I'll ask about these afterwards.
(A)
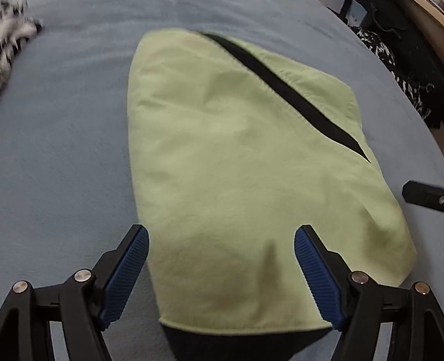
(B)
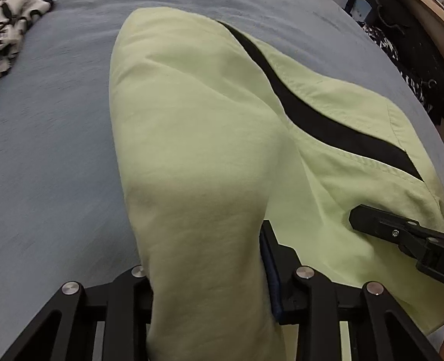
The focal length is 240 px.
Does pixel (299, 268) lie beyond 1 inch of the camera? yes
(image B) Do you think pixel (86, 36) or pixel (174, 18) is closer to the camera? pixel (174, 18)
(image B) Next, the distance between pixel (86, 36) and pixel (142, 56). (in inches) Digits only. 8.3
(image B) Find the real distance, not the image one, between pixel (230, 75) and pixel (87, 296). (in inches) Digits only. 5.8
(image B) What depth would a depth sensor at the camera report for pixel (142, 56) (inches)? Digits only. 5.0
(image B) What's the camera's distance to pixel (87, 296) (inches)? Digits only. 2.6
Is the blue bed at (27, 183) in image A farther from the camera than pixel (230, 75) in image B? yes
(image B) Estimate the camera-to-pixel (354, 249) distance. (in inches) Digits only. 6.1
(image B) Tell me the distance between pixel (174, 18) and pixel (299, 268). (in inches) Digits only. 7.3
